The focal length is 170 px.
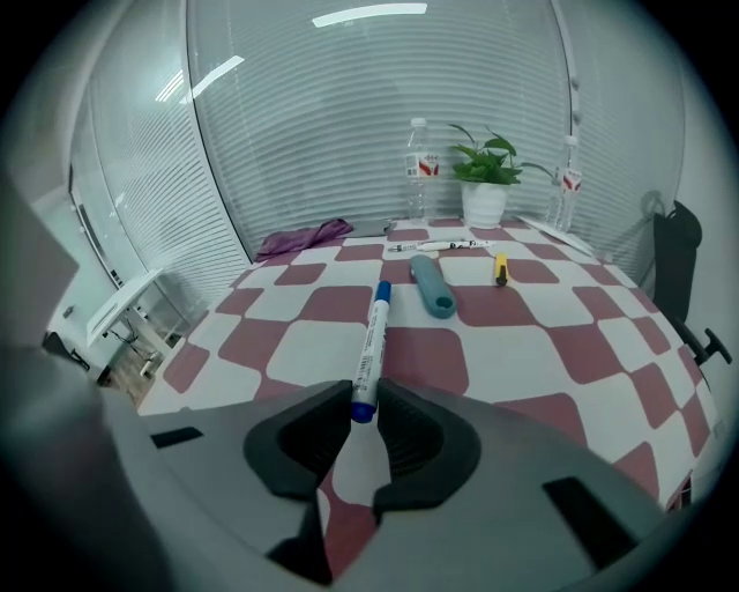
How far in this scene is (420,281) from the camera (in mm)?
195

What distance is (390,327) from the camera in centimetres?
16.7

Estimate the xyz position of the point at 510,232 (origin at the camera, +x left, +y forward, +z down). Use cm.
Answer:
(-30.8, 30.4, -13.2)

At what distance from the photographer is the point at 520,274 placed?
0.20 meters

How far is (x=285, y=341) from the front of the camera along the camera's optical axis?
0.17 meters

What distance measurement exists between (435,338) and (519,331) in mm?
85

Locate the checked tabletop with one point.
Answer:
[543, 337]

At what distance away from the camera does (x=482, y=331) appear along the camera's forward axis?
145 mm

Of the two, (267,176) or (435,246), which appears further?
(267,176)

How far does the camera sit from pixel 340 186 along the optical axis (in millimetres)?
438

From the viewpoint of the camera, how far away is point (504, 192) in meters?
0.26

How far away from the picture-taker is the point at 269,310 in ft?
0.71

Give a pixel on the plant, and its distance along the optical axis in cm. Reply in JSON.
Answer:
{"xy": [491, 163], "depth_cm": 23.8}

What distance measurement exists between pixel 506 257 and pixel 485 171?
0.17 m

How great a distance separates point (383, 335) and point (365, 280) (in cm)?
11.4

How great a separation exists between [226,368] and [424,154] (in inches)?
18.24

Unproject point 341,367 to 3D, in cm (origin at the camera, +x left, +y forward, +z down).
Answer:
(2.3, 14.1, 6.2)

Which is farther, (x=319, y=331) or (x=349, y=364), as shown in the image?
(x=319, y=331)

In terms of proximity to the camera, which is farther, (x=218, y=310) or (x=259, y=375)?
(x=218, y=310)
